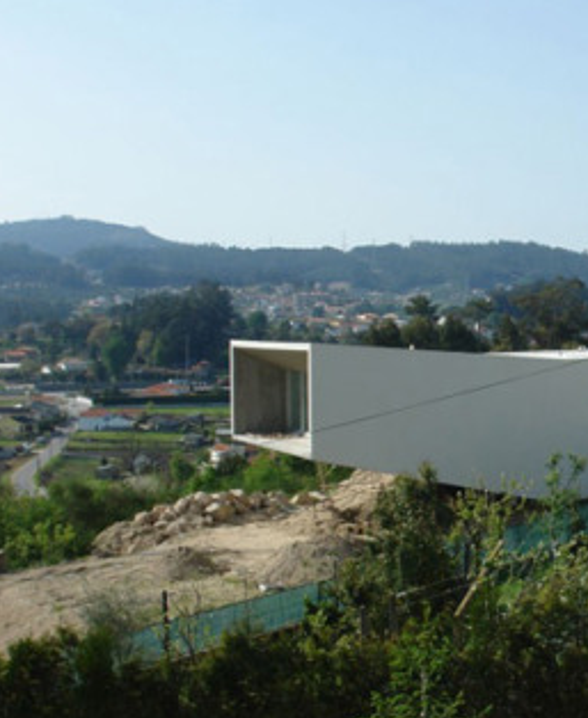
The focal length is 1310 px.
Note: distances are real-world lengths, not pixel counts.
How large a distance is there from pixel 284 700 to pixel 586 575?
4.19 m

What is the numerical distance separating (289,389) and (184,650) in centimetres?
1422

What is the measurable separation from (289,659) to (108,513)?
26.6 meters

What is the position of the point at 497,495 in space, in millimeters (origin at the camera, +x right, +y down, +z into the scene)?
(4480, 2999, 28557)

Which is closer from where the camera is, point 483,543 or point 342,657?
point 342,657

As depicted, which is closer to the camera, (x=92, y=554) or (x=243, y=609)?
(x=243, y=609)

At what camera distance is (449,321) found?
2803 inches

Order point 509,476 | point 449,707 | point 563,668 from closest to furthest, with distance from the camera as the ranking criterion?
point 449,707
point 563,668
point 509,476

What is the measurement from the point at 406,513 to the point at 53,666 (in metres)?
6.90

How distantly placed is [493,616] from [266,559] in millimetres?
10193

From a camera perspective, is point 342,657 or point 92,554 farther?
point 92,554

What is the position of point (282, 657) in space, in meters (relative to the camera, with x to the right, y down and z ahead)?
(-0.14, 3.64, 15.88)

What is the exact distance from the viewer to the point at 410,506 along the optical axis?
23.5 meters

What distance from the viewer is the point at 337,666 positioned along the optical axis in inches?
619

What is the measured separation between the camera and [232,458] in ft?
175

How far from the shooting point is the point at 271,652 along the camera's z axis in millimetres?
15923

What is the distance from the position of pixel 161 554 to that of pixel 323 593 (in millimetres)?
8621

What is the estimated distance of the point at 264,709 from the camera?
15.7 meters

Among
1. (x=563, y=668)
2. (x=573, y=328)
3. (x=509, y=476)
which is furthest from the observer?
(x=573, y=328)

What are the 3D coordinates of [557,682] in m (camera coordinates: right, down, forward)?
(3.10, 3.82, 15.17)

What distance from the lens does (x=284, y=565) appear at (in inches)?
944

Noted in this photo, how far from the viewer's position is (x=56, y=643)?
16298 mm

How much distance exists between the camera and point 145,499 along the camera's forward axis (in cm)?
4321
